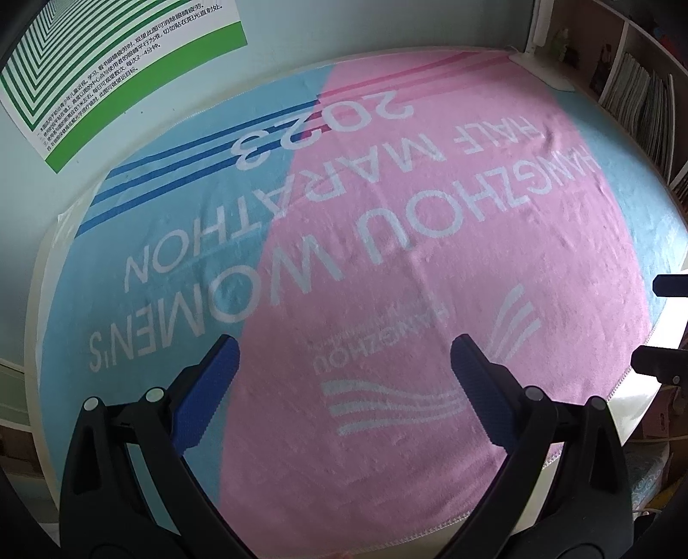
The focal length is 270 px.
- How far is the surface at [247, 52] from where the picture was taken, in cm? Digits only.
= 29.5
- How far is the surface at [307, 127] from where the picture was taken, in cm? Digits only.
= 26.4
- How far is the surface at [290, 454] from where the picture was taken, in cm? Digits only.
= 13.7
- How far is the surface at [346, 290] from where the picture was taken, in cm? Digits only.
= 18.0
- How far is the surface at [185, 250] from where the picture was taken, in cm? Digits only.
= 21.4
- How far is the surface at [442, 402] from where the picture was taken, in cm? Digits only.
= 14.0
